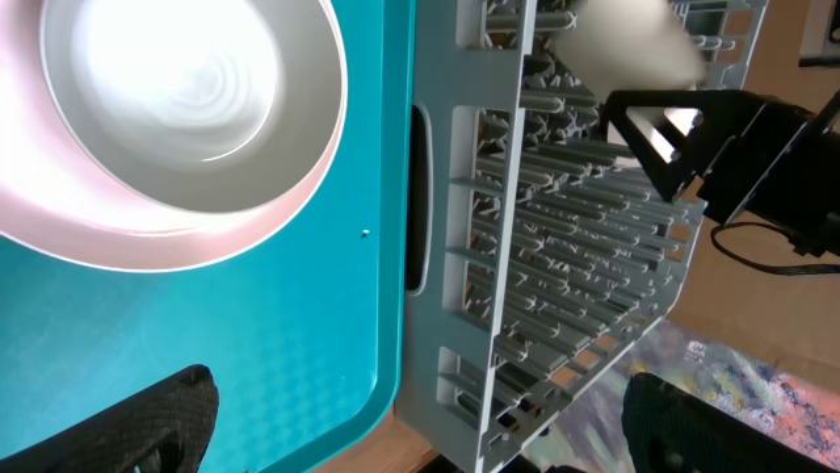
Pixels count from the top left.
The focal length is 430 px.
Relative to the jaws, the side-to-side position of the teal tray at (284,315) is ten centimetres left.
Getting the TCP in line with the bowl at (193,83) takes eleven centimetres left and five centimetres up.
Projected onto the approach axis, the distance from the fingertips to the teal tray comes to seventeen centimetres.
